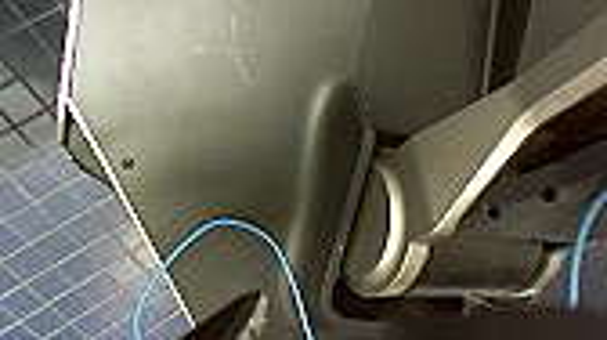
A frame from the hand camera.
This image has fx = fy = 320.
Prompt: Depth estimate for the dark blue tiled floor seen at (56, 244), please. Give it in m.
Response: 0.540 meters

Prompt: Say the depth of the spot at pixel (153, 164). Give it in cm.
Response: 25.3 centimeters

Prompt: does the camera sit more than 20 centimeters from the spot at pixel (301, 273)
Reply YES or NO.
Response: YES

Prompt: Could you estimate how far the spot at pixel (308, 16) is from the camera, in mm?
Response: 275 millimeters

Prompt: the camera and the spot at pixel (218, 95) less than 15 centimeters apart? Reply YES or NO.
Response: NO

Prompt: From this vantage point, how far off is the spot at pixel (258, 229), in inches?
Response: 11.3 inches

